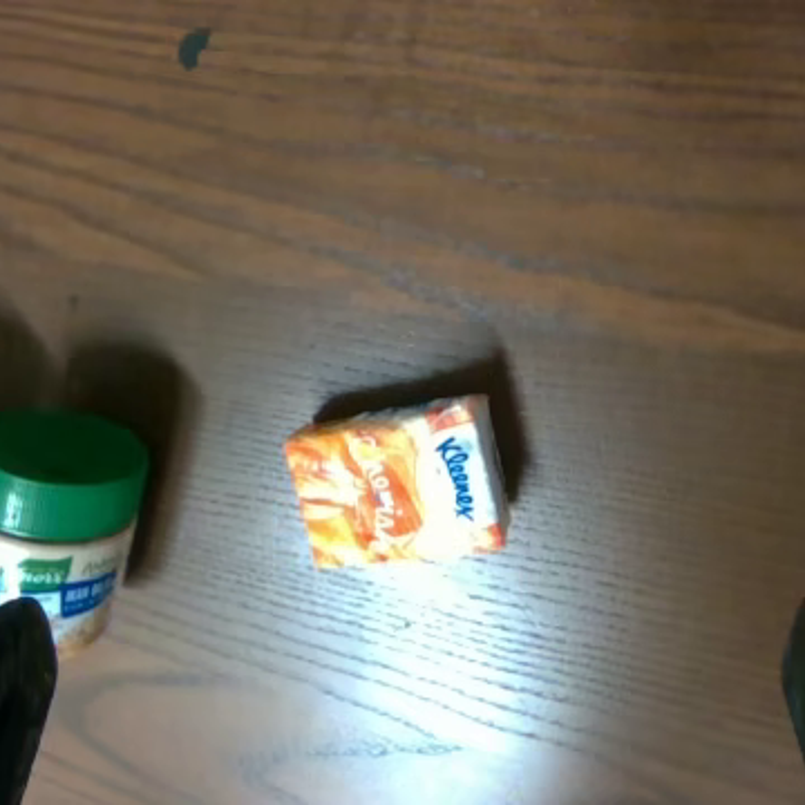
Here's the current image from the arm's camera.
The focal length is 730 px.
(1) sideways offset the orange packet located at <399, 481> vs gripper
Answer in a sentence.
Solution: Lining my fingers up with the orange packet located at <399, 481> takes a sideways move of 0.4 centimeters left.
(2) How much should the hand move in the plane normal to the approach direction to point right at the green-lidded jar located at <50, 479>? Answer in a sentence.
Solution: In the gripper's frame, pointing the fingers straight at the green-lidded jar located at <50, 479> calls for a shift of 12.6 centimeters left and 6.0 centimeters down.
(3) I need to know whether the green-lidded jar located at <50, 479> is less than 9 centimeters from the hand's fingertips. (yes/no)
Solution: No.
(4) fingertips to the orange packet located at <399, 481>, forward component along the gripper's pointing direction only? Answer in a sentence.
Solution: Ignoring sideways offset, the orange packet located at <399, 481> is ahead of the fingertips along the gripper's pointing direction by 14.4 centimeters.
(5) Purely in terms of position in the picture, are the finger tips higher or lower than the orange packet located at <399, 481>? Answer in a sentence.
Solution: The finger tips are lower in the picture.
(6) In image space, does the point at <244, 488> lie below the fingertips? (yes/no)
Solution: No.
